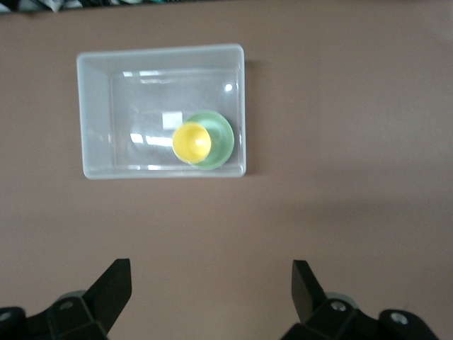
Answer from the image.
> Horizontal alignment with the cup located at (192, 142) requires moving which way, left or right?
left
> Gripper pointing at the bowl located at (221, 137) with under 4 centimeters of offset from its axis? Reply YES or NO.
NO
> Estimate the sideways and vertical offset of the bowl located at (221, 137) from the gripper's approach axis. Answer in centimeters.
0.4 centimeters left, 9.9 centimeters up
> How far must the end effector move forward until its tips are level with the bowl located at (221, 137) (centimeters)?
about 40.0 centimeters
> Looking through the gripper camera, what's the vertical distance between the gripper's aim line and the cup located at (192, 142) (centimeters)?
8.9 centimeters up
